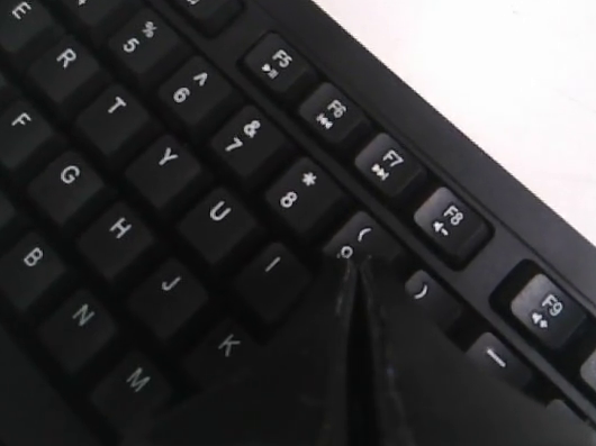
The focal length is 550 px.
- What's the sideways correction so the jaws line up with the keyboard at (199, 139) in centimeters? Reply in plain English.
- Best guess: 3.8 centimeters left.
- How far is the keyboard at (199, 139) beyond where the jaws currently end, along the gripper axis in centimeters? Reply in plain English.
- 3.0 centimeters or so.
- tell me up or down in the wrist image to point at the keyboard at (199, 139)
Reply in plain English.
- That's a move up.
